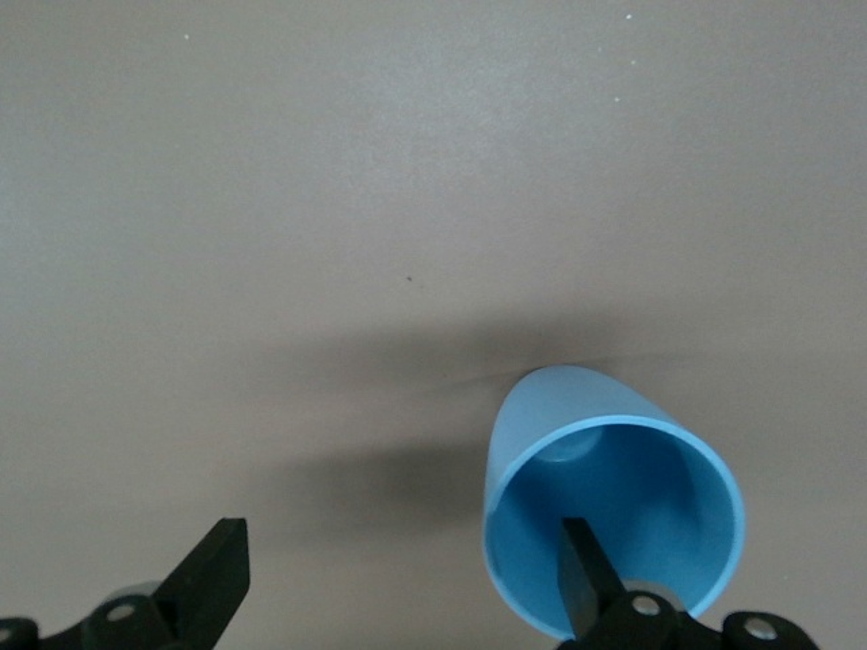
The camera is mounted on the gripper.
The blue cup at x=583, y=447 is positioned to the gripper's right.
Along where the gripper points, the separation between its tips and the blue cup at x=583, y=447 is 8 cm.
